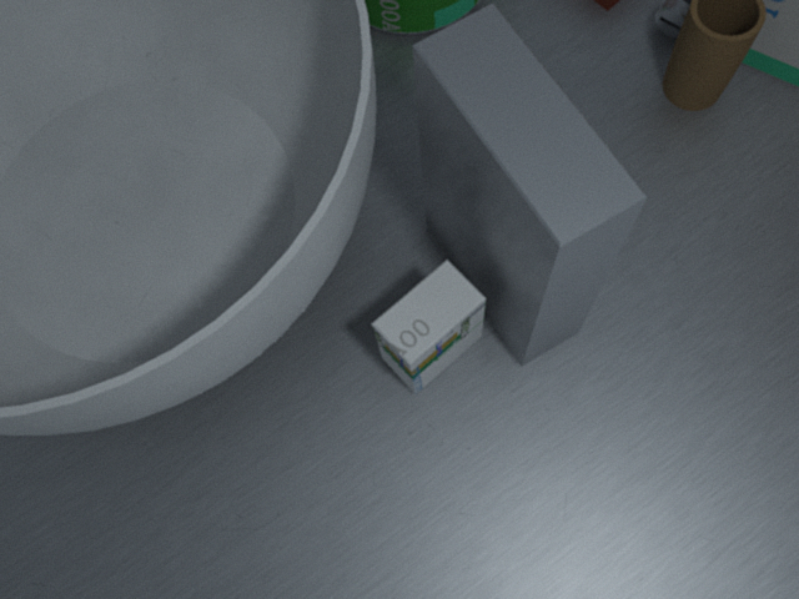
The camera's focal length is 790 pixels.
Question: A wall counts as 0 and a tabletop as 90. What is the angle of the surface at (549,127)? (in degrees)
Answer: 90 degrees.

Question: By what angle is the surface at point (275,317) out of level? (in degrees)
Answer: 86 degrees.

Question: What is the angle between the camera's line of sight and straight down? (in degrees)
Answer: 20 degrees.

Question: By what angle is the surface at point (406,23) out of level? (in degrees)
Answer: 90 degrees.

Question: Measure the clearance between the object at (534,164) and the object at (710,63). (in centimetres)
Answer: 10 cm.

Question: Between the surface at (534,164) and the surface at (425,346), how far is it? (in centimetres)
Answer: 9 cm.

